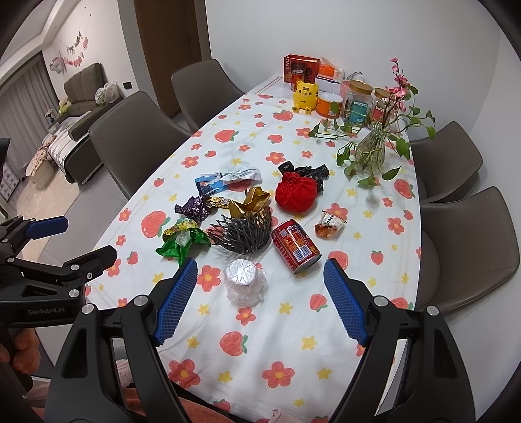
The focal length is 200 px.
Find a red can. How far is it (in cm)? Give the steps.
Position in the image: (299, 252)
Edges: (280, 254), (308, 236)
Size in pixels = sqrt((308 - 280)**2 + (254 - 236)**2) = 33 px
Physical size ~ 6.0 cm
Depth = focal length * physical size / size in pixels = 200 * 6.0 / 33 = 36.4 cm
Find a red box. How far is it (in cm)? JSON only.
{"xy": [310, 65], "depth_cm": 80.3}
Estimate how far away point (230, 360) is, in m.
0.279
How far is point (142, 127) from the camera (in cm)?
80.0
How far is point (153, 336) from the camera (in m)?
0.064
